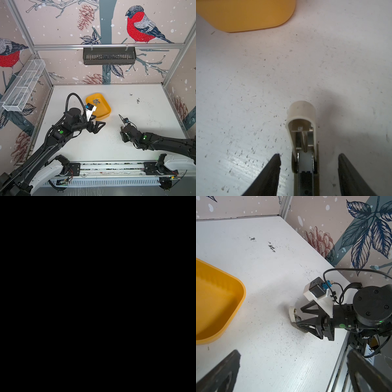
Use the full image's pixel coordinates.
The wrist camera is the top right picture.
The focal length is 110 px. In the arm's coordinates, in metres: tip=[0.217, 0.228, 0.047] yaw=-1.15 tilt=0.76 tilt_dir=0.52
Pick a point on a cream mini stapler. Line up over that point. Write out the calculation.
Cream mini stapler: at (302, 129)
Going straight down, the gripper lands at: (309, 155)
Error right in the picture: about -0.002 m
Error up in the picture: about 0.023 m
Picture right, in the arm's axes = (cos(yaw), sin(yaw)) = (cos(-1.15), sin(-1.15)) = (0.408, -0.913)
Picture up, in the arm's axes = (-sin(yaw), cos(yaw)) = (0.913, 0.408)
Move = error right * picture right + error up * picture up = -0.002 * (0.408, -0.913) + 0.023 * (0.913, 0.408) = (0.020, 0.011) m
Goal = tip + move = (0.217, 0.228) + (0.020, 0.011) = (0.237, 0.239) m
Length of the move = sqrt(0.020^2 + 0.011^2) = 0.023 m
Lined up to begin with (within 0.02 m)? 0.023 >= 0.02, so no
